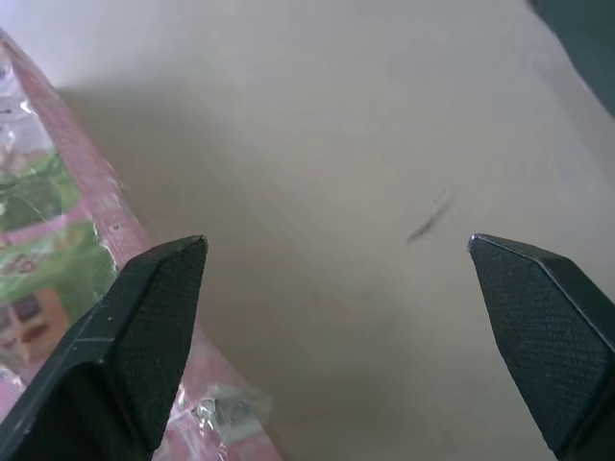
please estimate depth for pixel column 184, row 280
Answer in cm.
around 8.5 centimetres
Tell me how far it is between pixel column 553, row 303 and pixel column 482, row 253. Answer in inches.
around 1.2 inches
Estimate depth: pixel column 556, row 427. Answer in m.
around 0.068 metres
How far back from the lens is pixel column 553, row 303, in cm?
around 6.9 centimetres
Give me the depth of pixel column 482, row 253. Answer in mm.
around 99 millimetres
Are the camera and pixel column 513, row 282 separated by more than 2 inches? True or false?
true
